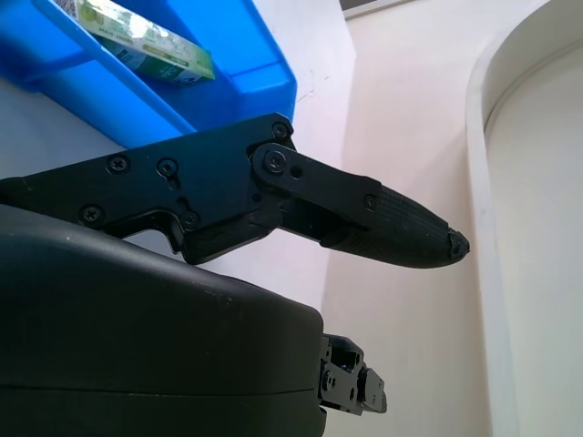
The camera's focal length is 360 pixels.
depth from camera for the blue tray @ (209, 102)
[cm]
About 34.7 cm.

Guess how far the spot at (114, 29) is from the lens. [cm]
22.0 cm, roughly.

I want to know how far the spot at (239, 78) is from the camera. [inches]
It's 14.6 in away.

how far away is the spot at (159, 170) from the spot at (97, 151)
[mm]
Roughly 203 mm in a straight line.

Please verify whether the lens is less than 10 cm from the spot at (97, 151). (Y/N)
N

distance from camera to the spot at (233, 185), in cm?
I'd estimate 8.7 cm.

